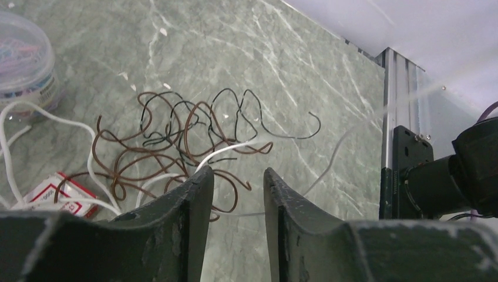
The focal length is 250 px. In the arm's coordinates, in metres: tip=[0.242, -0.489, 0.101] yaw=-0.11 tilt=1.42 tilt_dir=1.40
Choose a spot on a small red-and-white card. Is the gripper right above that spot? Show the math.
Small red-and-white card: at (70, 191)
Where the gripper would land: (204, 209)
Error right in the picture ≈ -0.097 m
Error up in the picture ≈ -0.003 m
Picture right, in the arm's axes = (cos(yaw), sin(yaw)) = (cos(-0.11), sin(-0.11)) = (0.994, -0.110)
Picture up, in the arm's axes = (-sin(yaw), cos(yaw)) = (0.110, 0.994)
Move = error right * picture right + error up * picture up = -0.097 * (0.994, -0.110) + (-0.003) * (0.110, 0.994) = (-0.097, 0.008) m
Target = tip + move = (0.242, -0.489) + (-0.097, 0.008) = (0.145, -0.481) m
Distance to move = sqrt((-0.097)^2 + 0.008^2) = 0.097 m
Lined up (within 0.02 m)? 0.097 >= 0.02, so no
